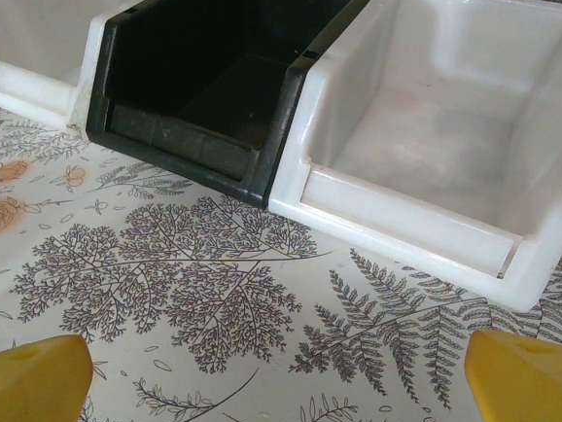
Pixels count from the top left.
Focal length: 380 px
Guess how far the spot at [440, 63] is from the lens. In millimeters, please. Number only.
268

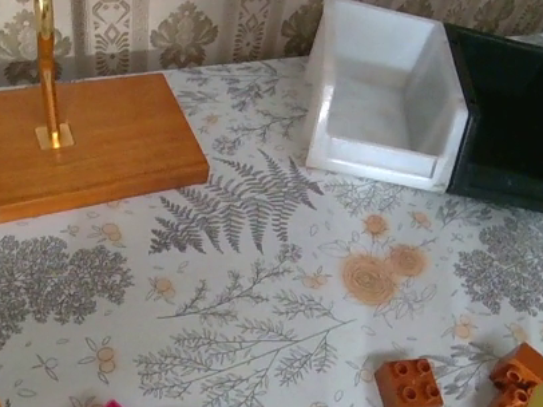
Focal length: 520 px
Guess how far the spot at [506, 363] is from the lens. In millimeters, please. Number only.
350

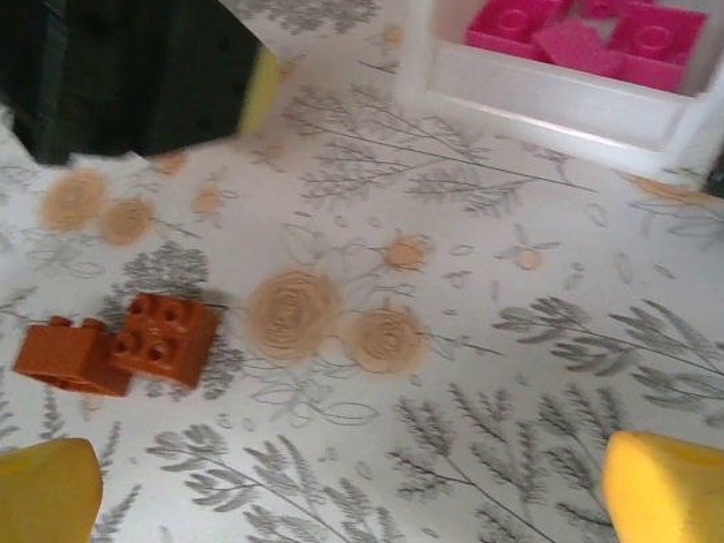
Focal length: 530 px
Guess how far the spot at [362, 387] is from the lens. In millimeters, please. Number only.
200

